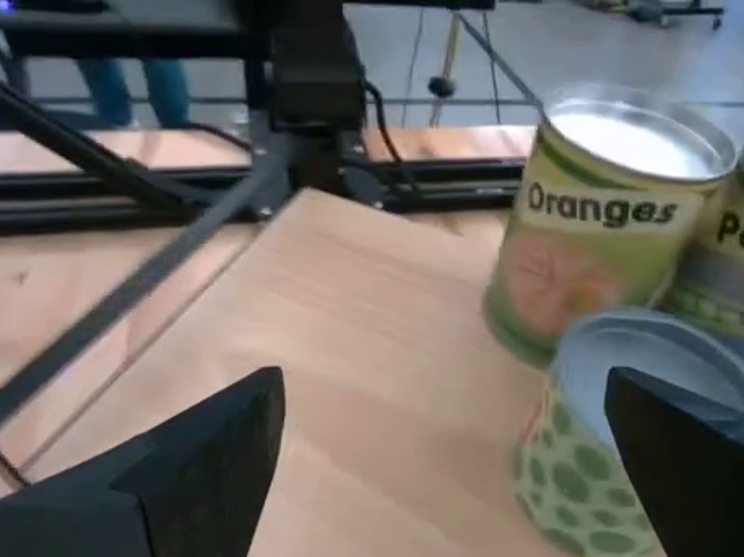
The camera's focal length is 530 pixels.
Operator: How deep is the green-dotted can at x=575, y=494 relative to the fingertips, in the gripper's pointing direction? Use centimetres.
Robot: 2.8
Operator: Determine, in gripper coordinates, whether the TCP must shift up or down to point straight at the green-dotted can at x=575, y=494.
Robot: down
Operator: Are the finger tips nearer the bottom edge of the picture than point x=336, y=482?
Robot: no
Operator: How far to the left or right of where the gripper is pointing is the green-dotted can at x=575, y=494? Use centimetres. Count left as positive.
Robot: -4.0
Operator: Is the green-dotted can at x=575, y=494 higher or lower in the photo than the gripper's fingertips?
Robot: lower
